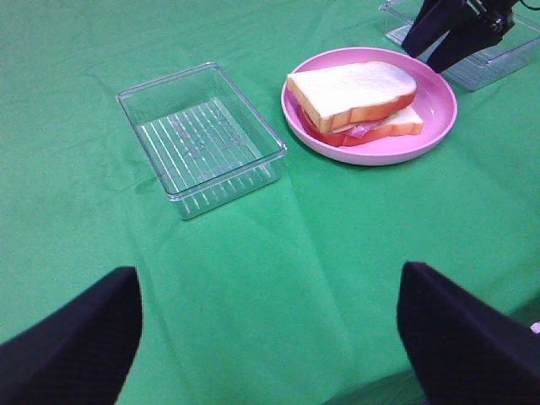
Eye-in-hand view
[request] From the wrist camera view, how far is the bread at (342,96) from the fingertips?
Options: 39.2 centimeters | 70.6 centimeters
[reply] 39.2 centimeters
